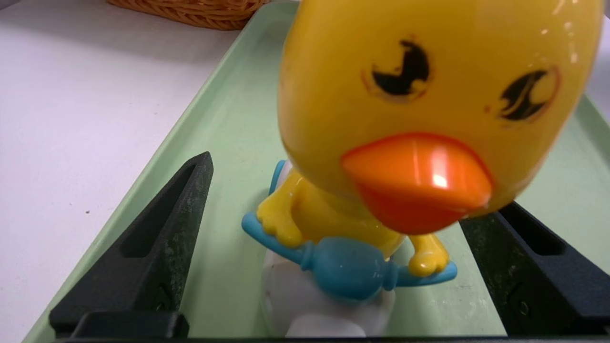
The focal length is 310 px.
(1) What is the depth value of pixel (449, 273)?
Solution: approx. 7.6 cm
(2) what is distance of the duck seen at (428, 119) to the camera
Solution: approx. 3.9 cm
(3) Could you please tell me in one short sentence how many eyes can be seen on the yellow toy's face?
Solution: Two eyes can be seen on the toy's face.
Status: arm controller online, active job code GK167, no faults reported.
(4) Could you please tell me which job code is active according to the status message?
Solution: Job code GK167
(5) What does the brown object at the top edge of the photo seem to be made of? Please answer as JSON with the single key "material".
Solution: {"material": "wicker"}
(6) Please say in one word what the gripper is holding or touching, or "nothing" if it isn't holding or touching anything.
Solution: Nothing
